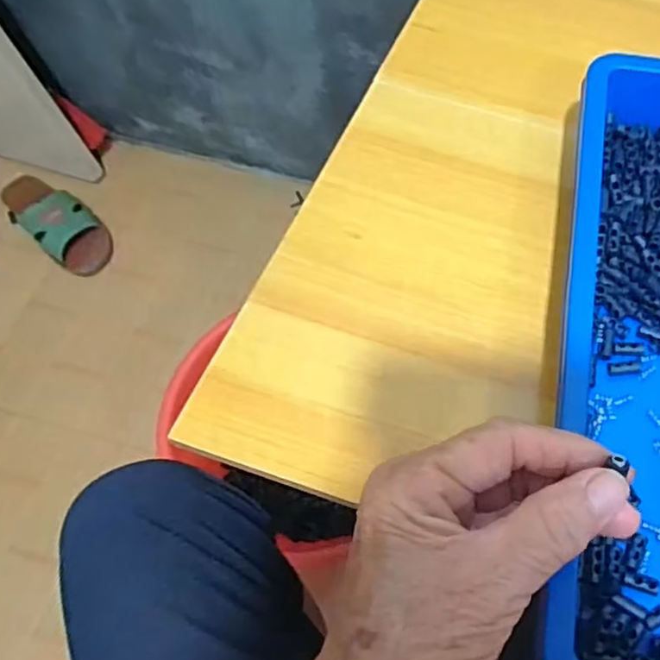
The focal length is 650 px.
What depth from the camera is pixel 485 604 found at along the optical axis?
0.573 feet

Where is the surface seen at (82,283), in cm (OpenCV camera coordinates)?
(-34.1, -5.5, 108.7)

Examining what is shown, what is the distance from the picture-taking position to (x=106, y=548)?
459 mm

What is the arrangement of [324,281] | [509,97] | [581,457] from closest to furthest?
[581,457]
[324,281]
[509,97]

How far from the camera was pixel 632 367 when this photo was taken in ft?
1.125

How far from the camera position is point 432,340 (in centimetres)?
39.1

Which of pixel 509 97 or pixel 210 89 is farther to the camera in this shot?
pixel 210 89

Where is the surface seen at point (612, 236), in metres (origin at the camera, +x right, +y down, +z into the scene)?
(0.172, -0.055, 0.367)

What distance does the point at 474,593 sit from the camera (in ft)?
0.579

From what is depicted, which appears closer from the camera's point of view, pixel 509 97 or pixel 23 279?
pixel 509 97

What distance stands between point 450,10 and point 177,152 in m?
0.786

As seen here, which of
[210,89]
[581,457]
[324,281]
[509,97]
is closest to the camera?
[581,457]

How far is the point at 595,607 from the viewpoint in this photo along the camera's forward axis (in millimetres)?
282

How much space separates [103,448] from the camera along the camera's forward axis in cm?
97.1

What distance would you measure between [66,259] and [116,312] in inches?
5.21

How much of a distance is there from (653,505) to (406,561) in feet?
0.616

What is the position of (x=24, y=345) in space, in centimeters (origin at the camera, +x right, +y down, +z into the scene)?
(-40.5, 3.6, 104.3)

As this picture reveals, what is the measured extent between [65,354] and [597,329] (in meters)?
0.842

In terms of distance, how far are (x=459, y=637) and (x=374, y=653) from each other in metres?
0.025

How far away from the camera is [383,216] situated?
0.444 meters

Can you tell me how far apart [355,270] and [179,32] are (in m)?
0.703

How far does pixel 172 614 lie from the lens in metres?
0.433
